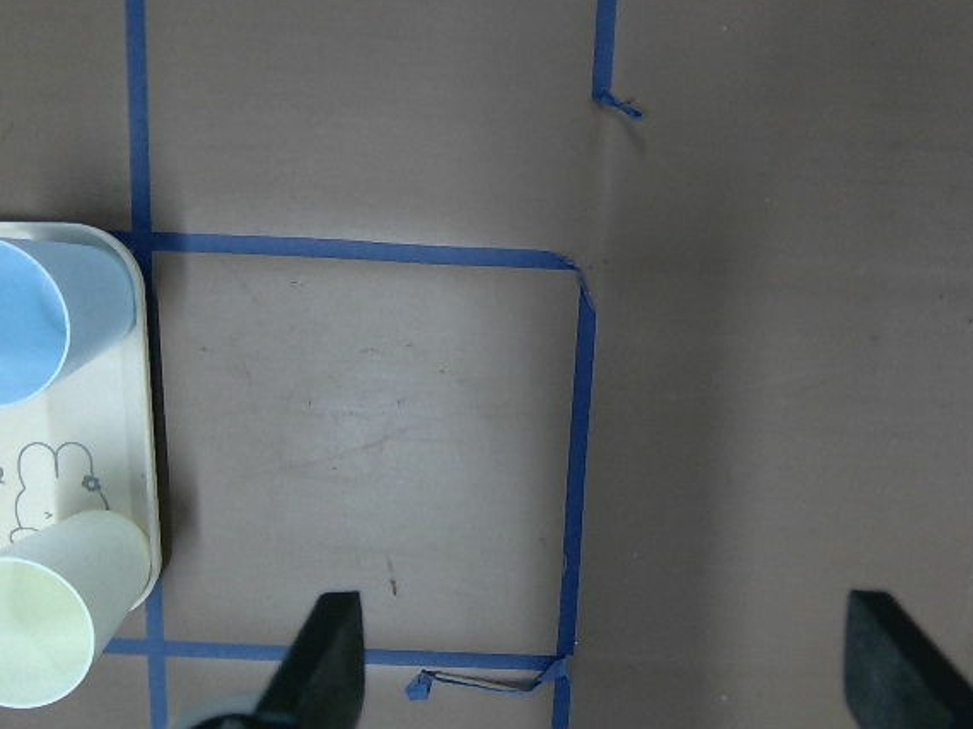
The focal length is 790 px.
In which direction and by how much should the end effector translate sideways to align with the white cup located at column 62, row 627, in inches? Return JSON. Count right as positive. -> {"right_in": -11.1}
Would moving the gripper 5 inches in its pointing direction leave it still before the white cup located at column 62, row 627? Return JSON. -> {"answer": true}
